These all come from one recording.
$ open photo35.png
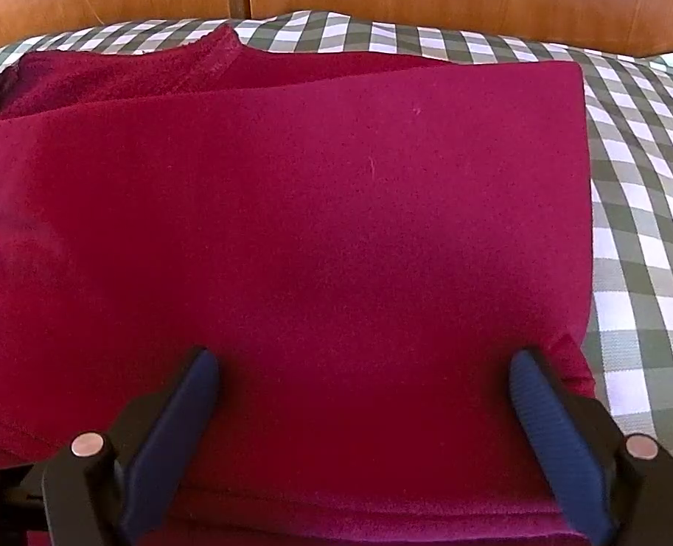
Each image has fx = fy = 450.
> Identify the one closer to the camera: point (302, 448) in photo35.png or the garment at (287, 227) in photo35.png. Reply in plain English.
Between point (302, 448) in photo35.png and the garment at (287, 227) in photo35.png, the one closer to the camera is point (302, 448) in photo35.png.
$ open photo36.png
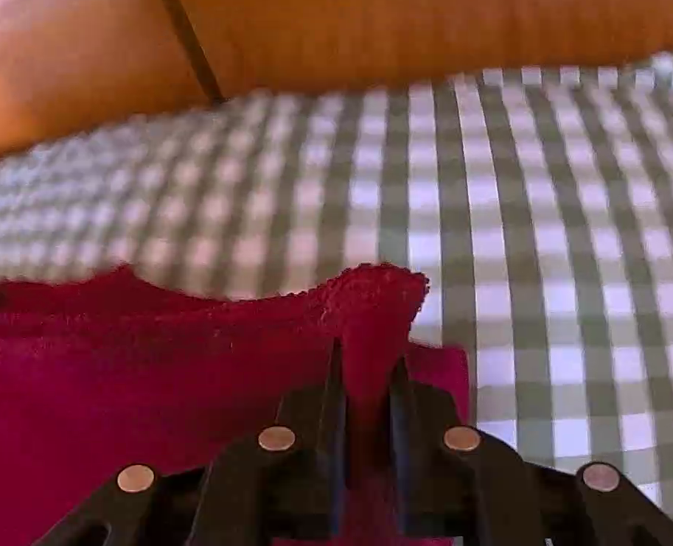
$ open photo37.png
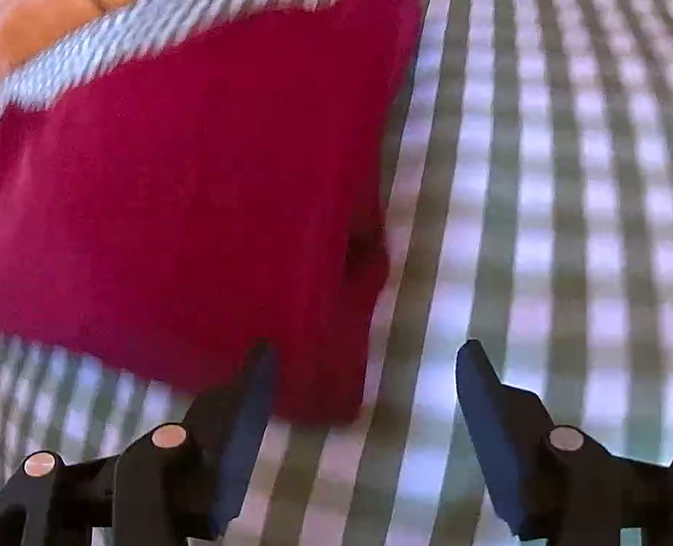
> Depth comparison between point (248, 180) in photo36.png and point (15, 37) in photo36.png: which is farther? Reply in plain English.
Comparing point (15, 37) in photo36.png and point (248, 180) in photo36.png, the more distant object is point (15, 37) in photo36.png.
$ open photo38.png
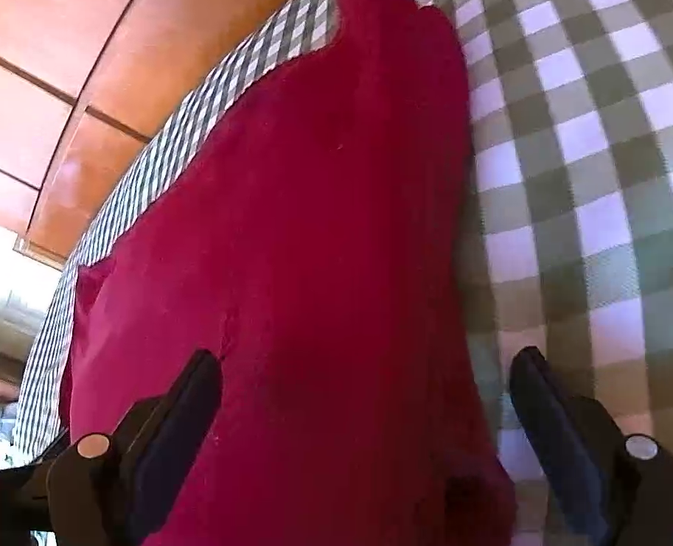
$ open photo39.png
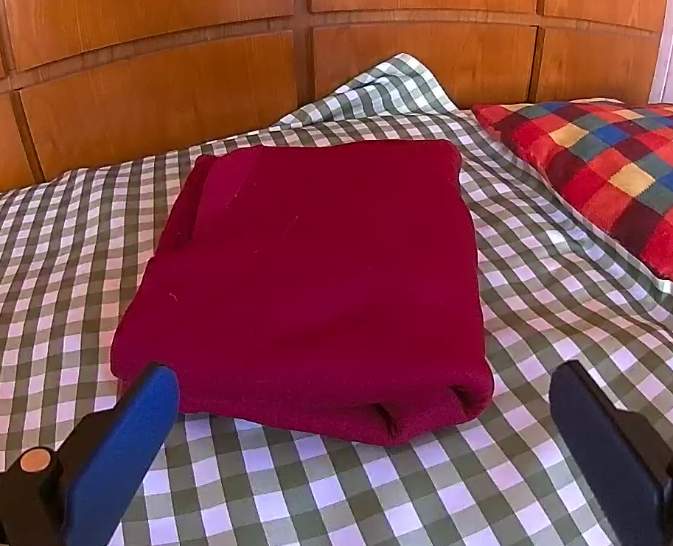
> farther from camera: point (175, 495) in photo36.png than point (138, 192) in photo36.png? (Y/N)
N.
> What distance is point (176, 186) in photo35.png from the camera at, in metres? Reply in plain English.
The range from the camera to point (176, 186) in photo35.png is 0.142 m.
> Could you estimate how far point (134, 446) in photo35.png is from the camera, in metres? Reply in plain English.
Point (134, 446) in photo35.png is at a depth of 0.074 m.
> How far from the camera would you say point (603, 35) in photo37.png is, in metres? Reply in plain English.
Point (603, 35) in photo37.png lies at roughly 0.209 m from the camera.
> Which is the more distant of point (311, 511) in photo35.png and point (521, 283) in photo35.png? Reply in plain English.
Seen from the camera, of point (311, 511) in photo35.png and point (521, 283) in photo35.png the further one is point (521, 283) in photo35.png.
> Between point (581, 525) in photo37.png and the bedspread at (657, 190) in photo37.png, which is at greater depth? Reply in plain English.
Of the two, point (581, 525) in photo37.png and the bedspread at (657, 190) in photo37.png, the farther is the bedspread at (657, 190) in photo37.png.
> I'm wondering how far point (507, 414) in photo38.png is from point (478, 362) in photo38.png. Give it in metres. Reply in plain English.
Point (478, 362) in photo38.png and point (507, 414) in photo38.png are 0.019 m apart.
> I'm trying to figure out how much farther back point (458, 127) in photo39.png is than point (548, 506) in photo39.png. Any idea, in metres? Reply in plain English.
The camera's distance to point (458, 127) in photo39.png is greater than its distance to point (548, 506) in photo39.png by 0.329 m.
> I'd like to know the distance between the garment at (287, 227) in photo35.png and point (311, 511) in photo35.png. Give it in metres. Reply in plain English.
The Euclidean distance from the garment at (287, 227) in photo35.png to point (311, 511) in photo35.png measures 0.081 m.
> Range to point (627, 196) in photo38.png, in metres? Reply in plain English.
The picture puts point (627, 196) in photo38.png at a depth of 0.109 m.
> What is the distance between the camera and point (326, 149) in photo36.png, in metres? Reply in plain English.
The estimated depth of point (326, 149) in photo36.png from the camera is 0.249 m.
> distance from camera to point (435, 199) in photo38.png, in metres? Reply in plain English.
The depth of point (435, 199) in photo38.png is 0.151 m.
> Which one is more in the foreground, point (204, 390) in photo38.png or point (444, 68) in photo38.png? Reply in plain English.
Measured from the camera, the closer of point (204, 390) in photo38.png and point (444, 68) in photo38.png is point (204, 390) in photo38.png.
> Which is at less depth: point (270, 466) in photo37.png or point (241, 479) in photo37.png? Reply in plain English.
Between point (270, 466) in photo37.png and point (241, 479) in photo37.png, the one more in the foreground is point (241, 479) in photo37.png.
